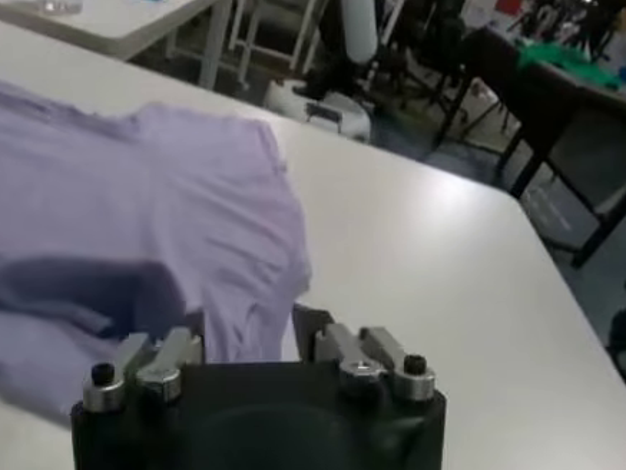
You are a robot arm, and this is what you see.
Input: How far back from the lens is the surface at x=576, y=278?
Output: 2371 millimeters.
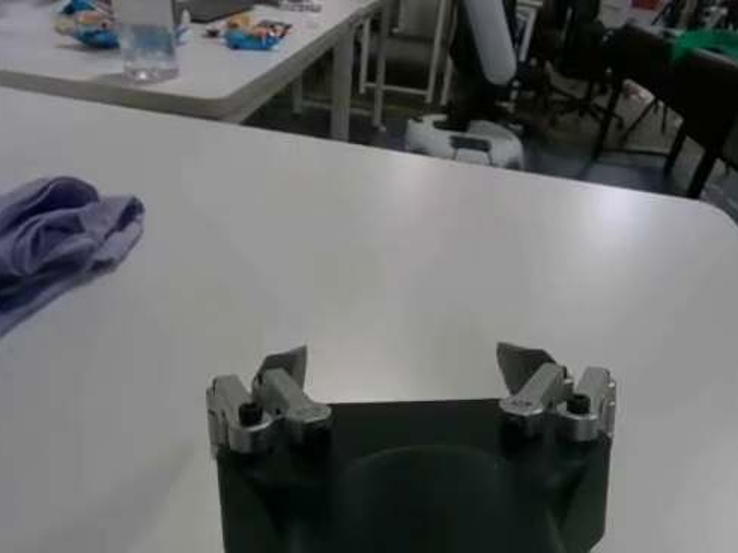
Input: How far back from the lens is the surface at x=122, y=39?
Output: 676 millimeters.
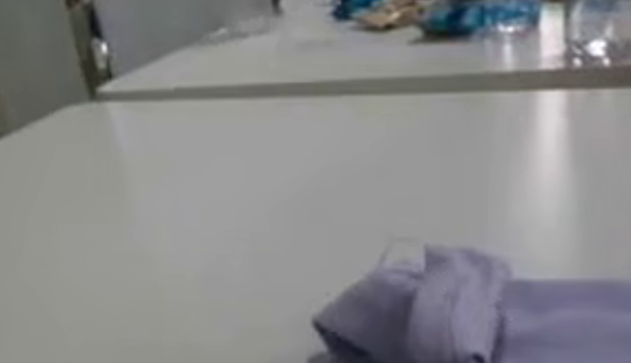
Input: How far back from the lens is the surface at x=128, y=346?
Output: 281 millimeters.
